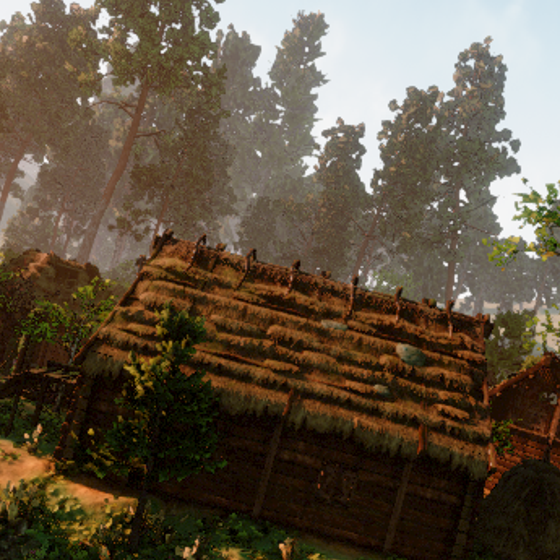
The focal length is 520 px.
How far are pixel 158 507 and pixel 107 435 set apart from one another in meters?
4.17

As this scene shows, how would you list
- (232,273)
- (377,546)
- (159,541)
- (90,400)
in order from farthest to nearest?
(232,273) → (90,400) → (377,546) → (159,541)

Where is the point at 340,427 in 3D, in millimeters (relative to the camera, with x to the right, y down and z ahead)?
(1789, 4357, 14748)

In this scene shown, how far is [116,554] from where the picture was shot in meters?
12.3

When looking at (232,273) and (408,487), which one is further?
(232,273)

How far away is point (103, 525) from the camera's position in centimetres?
1233

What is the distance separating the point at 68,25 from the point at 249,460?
74.4 metres

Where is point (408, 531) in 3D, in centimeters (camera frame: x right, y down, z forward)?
(382, 748, 1456)

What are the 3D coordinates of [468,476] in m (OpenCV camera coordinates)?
(5.57, 5.82, 14.47)

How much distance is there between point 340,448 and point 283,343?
3.86 m

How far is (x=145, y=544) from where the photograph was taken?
13.2m

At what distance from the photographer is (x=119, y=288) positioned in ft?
199

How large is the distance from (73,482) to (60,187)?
219ft

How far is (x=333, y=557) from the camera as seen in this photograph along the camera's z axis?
44.0 ft

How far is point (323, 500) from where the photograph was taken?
15.0 meters

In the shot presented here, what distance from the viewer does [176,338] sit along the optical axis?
13322 millimetres

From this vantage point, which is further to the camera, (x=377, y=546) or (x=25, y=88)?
(x=25, y=88)

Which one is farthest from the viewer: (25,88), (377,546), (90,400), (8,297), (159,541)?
(25,88)

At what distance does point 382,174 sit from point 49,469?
6305 cm

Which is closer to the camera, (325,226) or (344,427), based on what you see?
(344,427)

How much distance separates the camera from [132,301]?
1758 cm

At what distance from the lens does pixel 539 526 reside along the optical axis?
1465 cm

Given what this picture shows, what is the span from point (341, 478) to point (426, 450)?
2695mm
